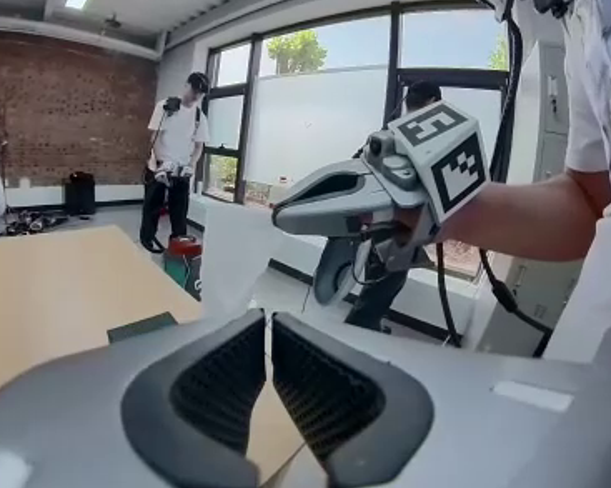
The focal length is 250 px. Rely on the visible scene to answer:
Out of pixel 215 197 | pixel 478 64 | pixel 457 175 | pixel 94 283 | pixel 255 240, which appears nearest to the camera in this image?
pixel 457 175

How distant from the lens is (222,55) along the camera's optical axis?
2810 millimetres

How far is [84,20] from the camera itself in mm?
1769

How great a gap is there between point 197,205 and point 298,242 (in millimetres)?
1626

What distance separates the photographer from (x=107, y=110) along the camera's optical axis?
8.886 feet

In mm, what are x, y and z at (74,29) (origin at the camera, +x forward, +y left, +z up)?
(1634, 2958, 2669)

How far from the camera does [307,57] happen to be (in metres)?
2.18

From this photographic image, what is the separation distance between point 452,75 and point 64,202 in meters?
4.93

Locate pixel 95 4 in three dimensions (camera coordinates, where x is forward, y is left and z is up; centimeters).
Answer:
(151.4, 252.2, 285.2)

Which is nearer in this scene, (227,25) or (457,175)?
(457,175)

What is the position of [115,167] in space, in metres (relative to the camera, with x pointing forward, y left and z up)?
(3.161, 2.998, 1.118)

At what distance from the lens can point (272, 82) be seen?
96.78 inches

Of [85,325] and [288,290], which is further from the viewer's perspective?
[288,290]

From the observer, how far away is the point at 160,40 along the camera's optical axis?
2.65m

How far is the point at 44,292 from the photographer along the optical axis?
0.42 m

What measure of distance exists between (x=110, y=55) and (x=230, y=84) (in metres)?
2.04

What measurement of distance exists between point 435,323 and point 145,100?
4748 millimetres

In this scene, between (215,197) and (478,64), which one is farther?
(215,197)

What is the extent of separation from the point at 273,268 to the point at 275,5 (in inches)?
108.55

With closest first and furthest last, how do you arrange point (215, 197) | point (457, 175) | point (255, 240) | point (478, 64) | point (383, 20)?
1. point (457, 175)
2. point (255, 240)
3. point (478, 64)
4. point (383, 20)
5. point (215, 197)

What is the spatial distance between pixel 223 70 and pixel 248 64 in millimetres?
620

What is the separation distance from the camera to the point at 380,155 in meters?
0.23

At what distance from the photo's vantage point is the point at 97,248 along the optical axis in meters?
0.68
